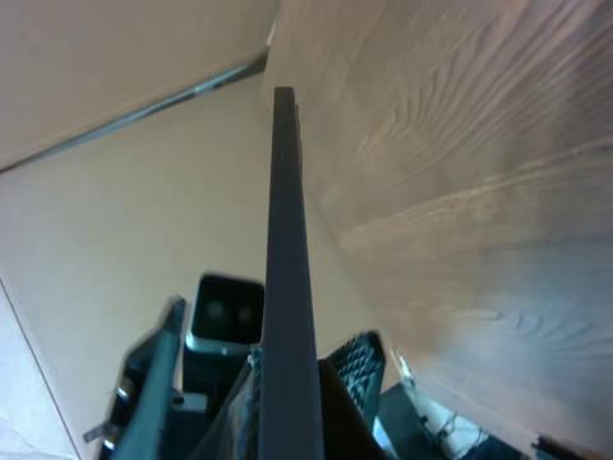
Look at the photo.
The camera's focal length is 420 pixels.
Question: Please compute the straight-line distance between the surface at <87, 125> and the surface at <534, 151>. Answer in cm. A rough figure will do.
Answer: 79cm.

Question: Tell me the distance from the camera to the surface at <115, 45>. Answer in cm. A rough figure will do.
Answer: 63cm.

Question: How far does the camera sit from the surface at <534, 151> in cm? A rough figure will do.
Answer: 35cm.

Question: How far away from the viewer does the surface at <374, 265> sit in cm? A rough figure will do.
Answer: 82cm.

